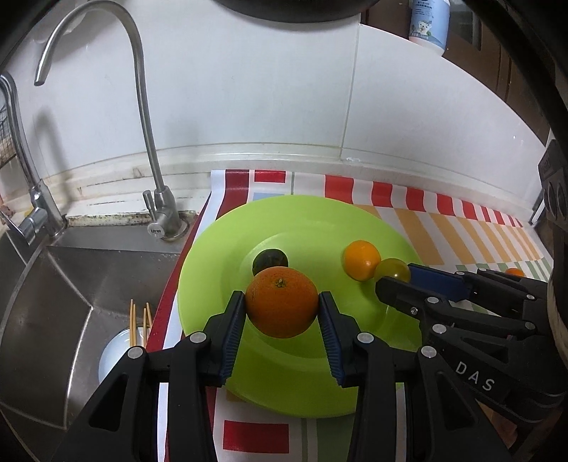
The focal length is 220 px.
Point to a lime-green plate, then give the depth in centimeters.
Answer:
(213, 270), 17.6 centimeters

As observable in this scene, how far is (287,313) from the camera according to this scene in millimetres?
103

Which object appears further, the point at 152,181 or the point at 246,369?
the point at 152,181

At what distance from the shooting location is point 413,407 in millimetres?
48

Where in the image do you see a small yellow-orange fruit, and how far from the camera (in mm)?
(361, 259), 172 mm

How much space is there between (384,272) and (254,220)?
135mm

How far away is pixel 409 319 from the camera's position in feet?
0.49

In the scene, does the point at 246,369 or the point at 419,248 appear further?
the point at 419,248

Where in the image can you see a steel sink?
(71, 284)

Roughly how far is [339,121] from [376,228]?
0.15 meters

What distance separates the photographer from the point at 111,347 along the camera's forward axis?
141mm

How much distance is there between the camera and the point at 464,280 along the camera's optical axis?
11.1cm

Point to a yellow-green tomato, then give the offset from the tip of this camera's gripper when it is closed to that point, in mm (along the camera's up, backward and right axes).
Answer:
(392, 270), offset (14, -13, 81)

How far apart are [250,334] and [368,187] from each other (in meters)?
0.25

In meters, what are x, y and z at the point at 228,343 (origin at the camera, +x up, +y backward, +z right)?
(-0.040, -0.078, -0.021)

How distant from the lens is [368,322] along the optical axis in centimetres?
15.6

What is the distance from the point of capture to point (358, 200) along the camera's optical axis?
0.29 m

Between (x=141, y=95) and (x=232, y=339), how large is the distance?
207 mm

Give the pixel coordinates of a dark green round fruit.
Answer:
(271, 261)

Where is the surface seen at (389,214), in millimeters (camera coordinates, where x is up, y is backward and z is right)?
(38, -275, 150)

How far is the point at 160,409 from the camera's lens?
10.0cm

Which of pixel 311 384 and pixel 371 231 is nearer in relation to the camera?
pixel 311 384
